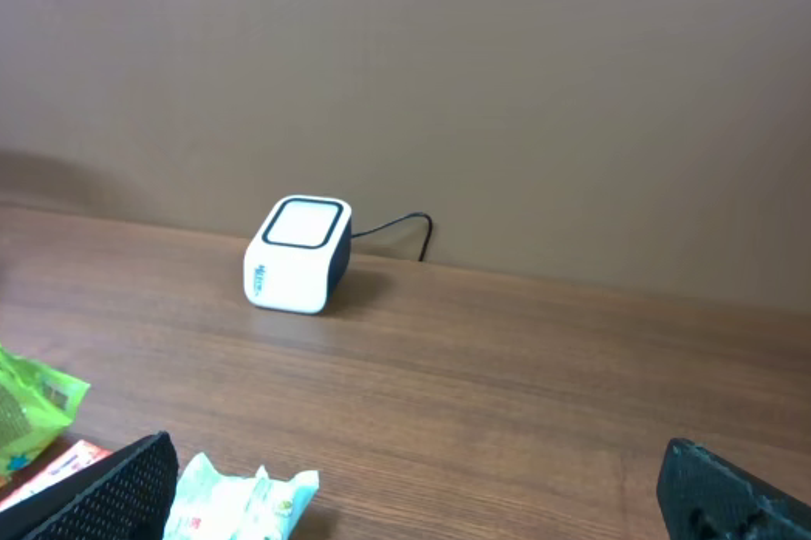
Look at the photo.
### my fingertips and the snack bag at x=5, y=404: how far apart? Round it.
Around 0.34 metres

